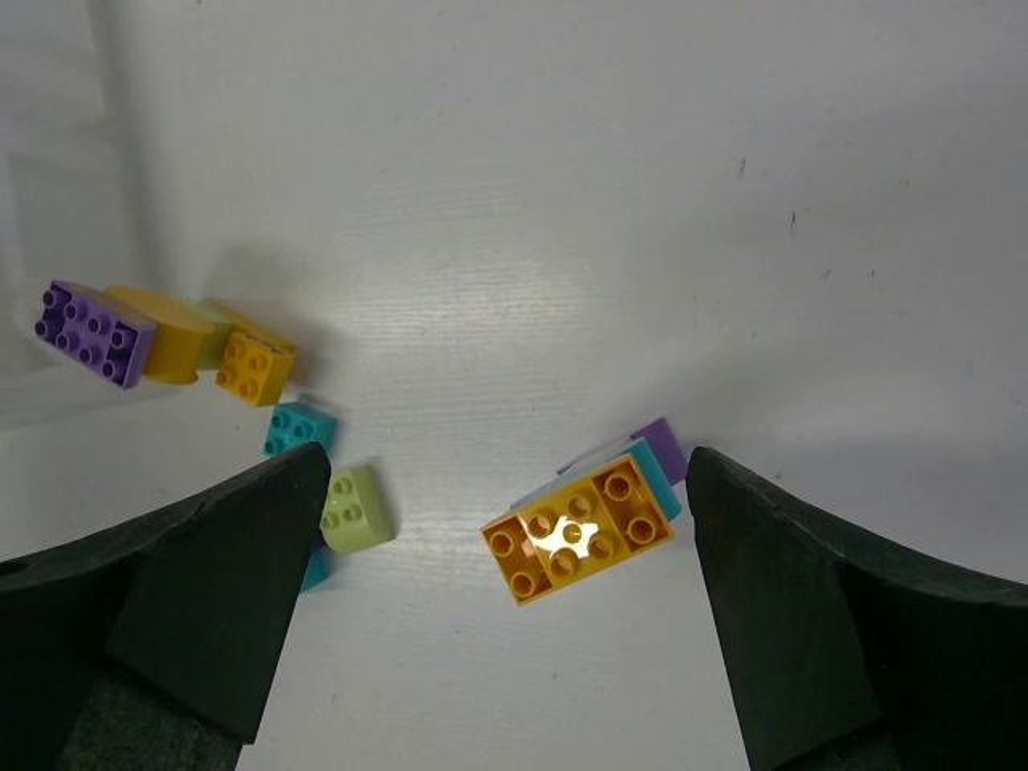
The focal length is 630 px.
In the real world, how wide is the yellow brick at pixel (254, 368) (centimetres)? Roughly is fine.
Approx. 4 centimetres.
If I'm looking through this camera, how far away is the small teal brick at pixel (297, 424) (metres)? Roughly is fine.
Approx. 0.36 metres.
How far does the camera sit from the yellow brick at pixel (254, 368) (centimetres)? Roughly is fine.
Approx. 35 centimetres.
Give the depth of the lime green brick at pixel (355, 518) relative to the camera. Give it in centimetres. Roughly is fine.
Approx. 35 centimetres.
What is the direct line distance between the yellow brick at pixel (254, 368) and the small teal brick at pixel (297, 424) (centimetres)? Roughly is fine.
Approx. 4 centimetres.
